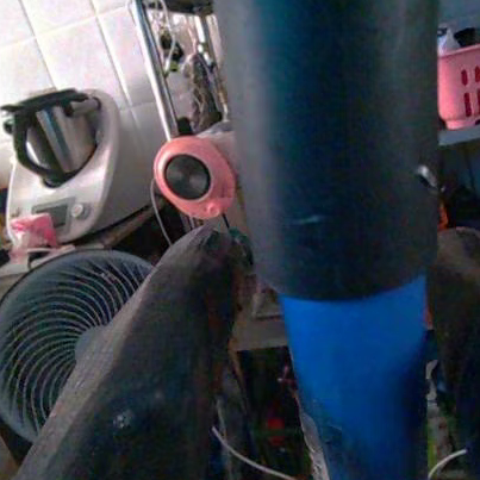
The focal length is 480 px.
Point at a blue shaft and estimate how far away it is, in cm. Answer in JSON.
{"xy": [357, 348], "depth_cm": 6.8}
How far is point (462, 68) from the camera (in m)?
0.729
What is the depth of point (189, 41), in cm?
109.6
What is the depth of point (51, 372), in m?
0.614
